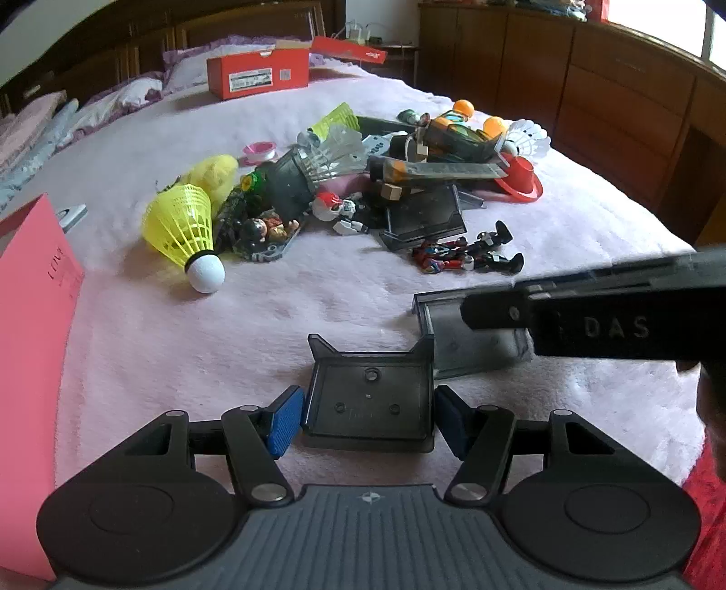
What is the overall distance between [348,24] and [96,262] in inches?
73.77

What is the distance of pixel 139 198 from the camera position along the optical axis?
0.34 meters

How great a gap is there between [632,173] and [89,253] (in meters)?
1.38

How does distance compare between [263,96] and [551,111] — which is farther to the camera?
[551,111]

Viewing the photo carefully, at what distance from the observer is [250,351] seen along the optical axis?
0.620 ft

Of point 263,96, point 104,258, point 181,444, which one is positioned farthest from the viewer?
point 263,96

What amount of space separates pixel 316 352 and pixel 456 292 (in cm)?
9.1

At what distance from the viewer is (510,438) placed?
0.264 ft

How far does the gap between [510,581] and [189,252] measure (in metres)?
0.25

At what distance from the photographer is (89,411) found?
152 mm

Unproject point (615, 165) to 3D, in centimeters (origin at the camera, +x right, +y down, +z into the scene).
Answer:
(86.2, -50.6, 88.1)

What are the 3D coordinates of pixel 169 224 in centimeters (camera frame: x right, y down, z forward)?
(-15.1, -6.3, 21.4)

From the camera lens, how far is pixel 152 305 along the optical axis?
0.21 metres

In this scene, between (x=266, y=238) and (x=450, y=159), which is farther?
(x=450, y=159)

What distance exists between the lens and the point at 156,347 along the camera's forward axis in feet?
0.62

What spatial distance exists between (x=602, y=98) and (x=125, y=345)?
4.574 feet

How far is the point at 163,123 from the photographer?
0.63 m

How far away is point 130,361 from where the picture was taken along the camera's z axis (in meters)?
0.18

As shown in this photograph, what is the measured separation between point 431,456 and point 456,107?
58.8cm

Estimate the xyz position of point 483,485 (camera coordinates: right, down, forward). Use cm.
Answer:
(2.3, 3.6, 6.0)

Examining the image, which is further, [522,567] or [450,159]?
[450,159]

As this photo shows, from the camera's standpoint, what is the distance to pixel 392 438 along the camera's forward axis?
0.14 meters

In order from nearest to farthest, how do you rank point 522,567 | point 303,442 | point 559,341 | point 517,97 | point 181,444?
point 522,567 → point 181,444 → point 559,341 → point 303,442 → point 517,97
